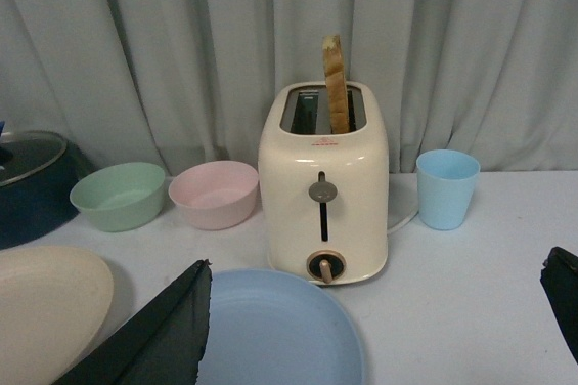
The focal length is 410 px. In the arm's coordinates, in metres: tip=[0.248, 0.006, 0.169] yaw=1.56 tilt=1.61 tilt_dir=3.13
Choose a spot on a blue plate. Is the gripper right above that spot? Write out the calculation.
Blue plate: at (284, 350)
Where the gripper would land: below the picture
Gap right in the picture ≈ -0.055 m
Gap up in the picture ≈ 0.174 m
Picture right, in the arm's axes = (cos(yaw), sin(yaw)) = (cos(1.56), sin(1.56)) = (0.011, 1.000)
Picture up, in the arm's axes = (-sin(yaw), cos(yaw)) = (-1.000, 0.011)
Move = gap right * picture right + gap up * picture up = -0.055 * (0.011, 1.000) + 0.174 * (-1.000, 0.011) = (-0.175, -0.053) m
Target = tip + move = (0.248, 0.006) + (-0.175, -0.053) = (0.073, -0.047) m
Distance to move = sqrt((-0.175)^2 + (-0.053)^2) = 0.183 m
Lined up (within 0.02 m)? 0.183 >= 0.02, so no
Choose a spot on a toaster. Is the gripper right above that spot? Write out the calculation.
Toaster: at (323, 180)
Where the gripper would land: below the picture
Gap right in the picture ≈ -0.016 m
Gap up in the picture ≈ 0.240 m
Picture right, in the arm's axes = (cos(yaw), sin(yaw)) = (cos(1.56), sin(1.56)) = (0.011, 1.000)
Picture up, in the arm's axes = (-sin(yaw), cos(yaw)) = (-1.000, 0.011)
Move = gap right * picture right + gap up * picture up = -0.016 * (0.011, 1.000) + 0.240 * (-1.000, 0.011) = (-0.240, -0.013) m
Target = tip + move = (0.248, 0.006) + (-0.240, -0.013) = (0.008, -0.007) m
Distance to move = sqrt((-0.240)^2 + (-0.013)^2) = 0.240 m
Lined up (within 0.02 m)? 0.240 >= 0.02, so no
